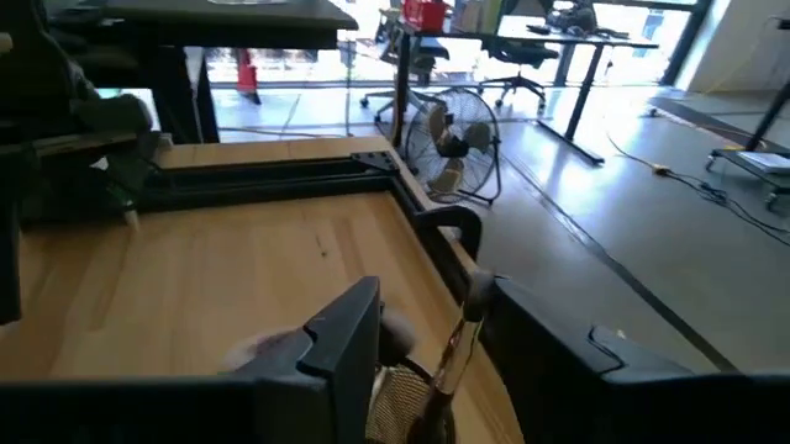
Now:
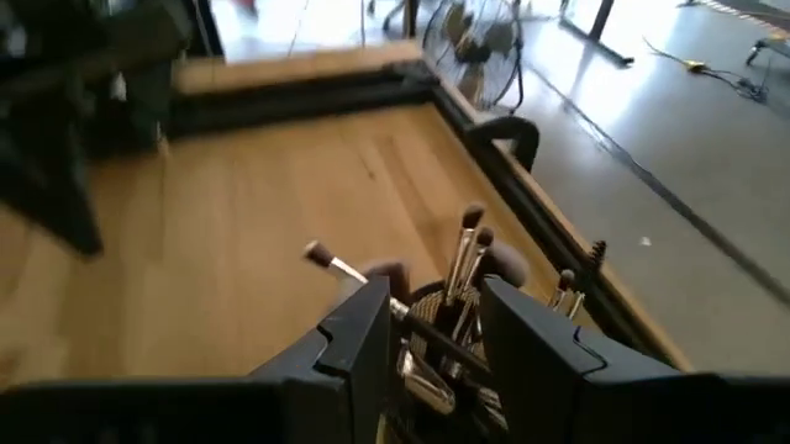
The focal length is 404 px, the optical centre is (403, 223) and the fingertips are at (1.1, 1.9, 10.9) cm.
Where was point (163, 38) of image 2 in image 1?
[126, 126]
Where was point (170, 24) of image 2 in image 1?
[140, 112]
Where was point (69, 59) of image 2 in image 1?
[29, 141]
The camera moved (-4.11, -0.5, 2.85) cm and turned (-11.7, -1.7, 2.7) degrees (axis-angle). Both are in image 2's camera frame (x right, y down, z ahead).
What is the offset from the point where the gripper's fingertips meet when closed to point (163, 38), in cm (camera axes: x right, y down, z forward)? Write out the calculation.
Match in image 1: (126, 126)
Lens distortion: small
Corrected for the turn = (126, 126) rotated by (11.7, 1.7, -2.7) degrees = (118, 50)
Shift in x = 118 − 163 = -45 px
Pixels from centre = 118 − 403 = -285 px
Depth = (focal length × move right − pixels from centre × move ahead) ÷ shift = (404 × (-4.11) − (-285) × 2.85) ÷ (-45) = (-1660.44 − (-812.25)) ÷ (-45) = -848.19 ÷ (-45) = 18.8 cm
Right of the camera ≈ -11.3 cm
Down from the camera ≈ -8.7 cm
From the fingertips = (right, down, depth) − fingertips = (-11.3, -8.7, 18.8) − (1.1, 1.9, 10.9) = (-12.4, -10.6, 7.9) cm
Between the fingers? no
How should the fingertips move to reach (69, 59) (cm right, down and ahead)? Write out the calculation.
Match in image 1: (29, 141)
Lens distortion: too large to triangulate
Estimated depth ≈ 17.6 cm
Right of the camera ≈ -14.7 cm
Down from the camera ≈ -7.2 cm
From the fingertips = (right, down, depth) − fingertips = (-14.7, -7.2, 17.6) − (1.1, 1.9, 10.9) = (-15.8, -9.1, 6.7) cm
Between the fingers? no
